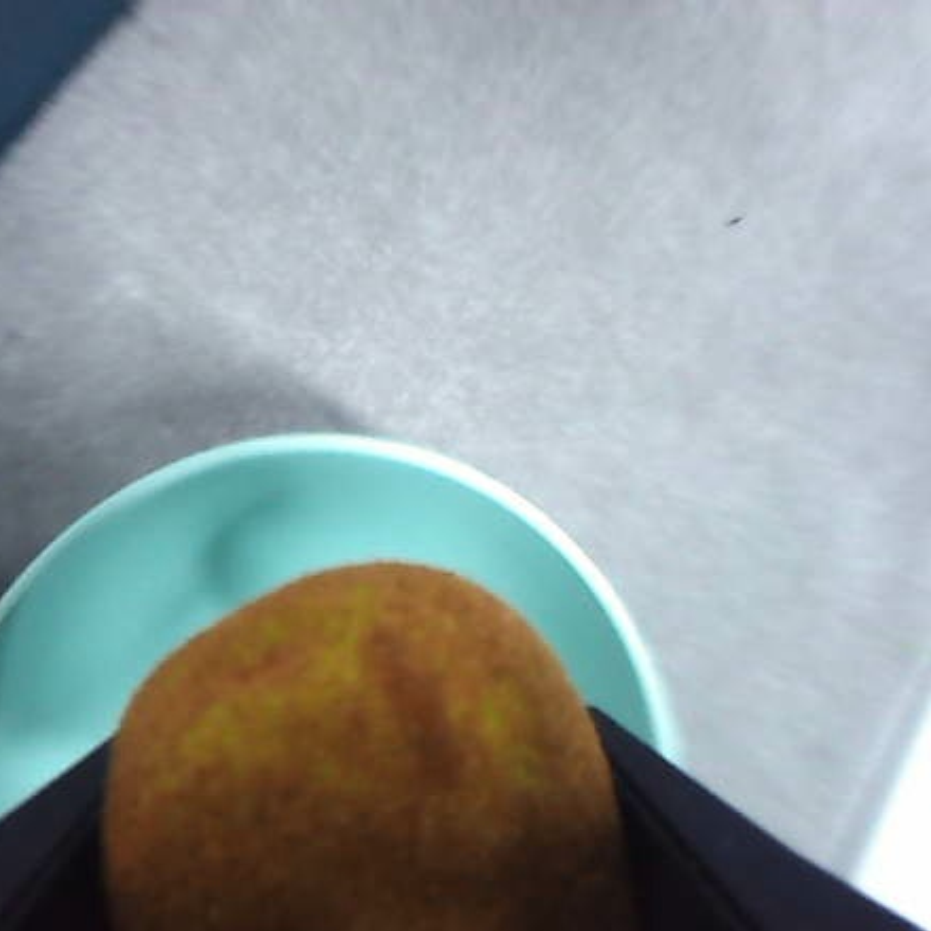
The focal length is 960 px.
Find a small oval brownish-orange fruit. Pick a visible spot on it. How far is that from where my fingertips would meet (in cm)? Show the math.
Where the fingertips would meet: pixel (381, 739), depth ≈ 12.3 cm
Small oval brownish-orange fruit: pixel (364, 824), depth ≈ 8.1 cm
Ahead = object depth − fingertip depth = 8.1 − 12.3 = -4.2 cm
Right of the fingertips ≈ -0.2 cm
Down from the fingertips ≈ -0.3 cm
Straight-line distance = √(ahead² + right² + down²) = √((-4.2)² + (-0.2)² + (-0.3)²) = 4.2 cm
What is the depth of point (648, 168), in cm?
24.8
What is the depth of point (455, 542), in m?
0.184
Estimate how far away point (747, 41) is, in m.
0.261
